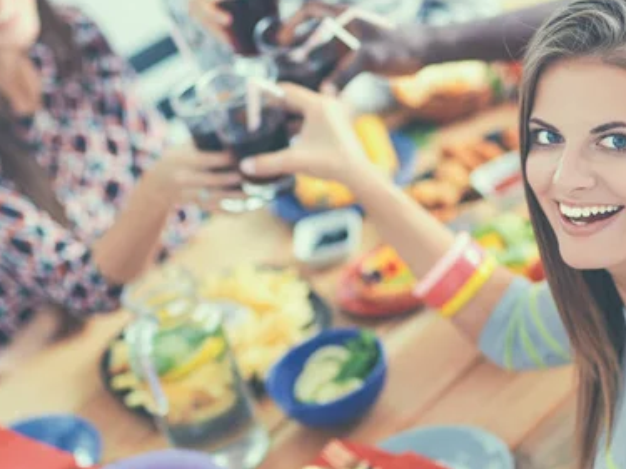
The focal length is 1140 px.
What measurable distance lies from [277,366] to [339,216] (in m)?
0.45

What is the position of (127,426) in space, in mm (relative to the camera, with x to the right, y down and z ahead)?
(-275, 285, 1696)

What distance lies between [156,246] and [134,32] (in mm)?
2825

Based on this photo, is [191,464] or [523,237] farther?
[523,237]

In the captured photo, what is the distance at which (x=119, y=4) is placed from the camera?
4822 mm

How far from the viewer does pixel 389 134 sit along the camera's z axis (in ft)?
7.36

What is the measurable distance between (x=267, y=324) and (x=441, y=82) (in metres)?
0.72

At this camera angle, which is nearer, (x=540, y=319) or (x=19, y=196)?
(x=540, y=319)

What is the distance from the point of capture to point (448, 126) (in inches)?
88.2

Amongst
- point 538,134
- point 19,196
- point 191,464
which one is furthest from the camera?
point 19,196

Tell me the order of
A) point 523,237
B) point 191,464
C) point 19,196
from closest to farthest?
point 191,464
point 523,237
point 19,196

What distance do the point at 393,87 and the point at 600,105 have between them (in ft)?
4.09

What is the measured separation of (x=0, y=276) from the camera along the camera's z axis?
90.9 inches

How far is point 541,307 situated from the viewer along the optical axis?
145cm

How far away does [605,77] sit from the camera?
1066mm

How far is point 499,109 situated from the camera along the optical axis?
2241mm

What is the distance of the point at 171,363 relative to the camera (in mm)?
1521

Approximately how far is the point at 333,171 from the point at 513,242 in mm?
325

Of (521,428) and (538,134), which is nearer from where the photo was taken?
(538,134)

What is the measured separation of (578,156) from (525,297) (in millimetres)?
430

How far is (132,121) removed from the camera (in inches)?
99.3

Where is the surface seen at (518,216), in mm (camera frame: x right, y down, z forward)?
(328, -29, 1829)

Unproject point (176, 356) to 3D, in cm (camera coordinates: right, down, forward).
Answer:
(-18, 16, 152)
